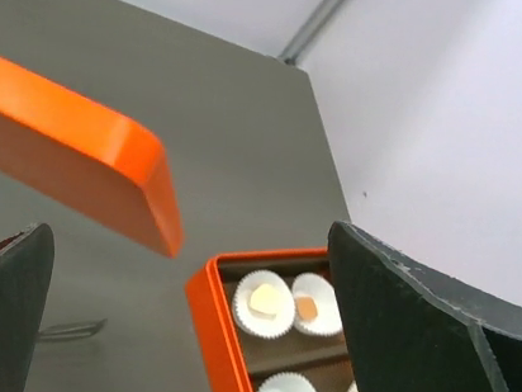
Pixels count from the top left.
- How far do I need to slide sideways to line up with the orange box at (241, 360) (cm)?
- Right: 3.8 cm
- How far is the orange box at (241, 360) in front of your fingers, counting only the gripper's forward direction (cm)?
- 7.0 cm
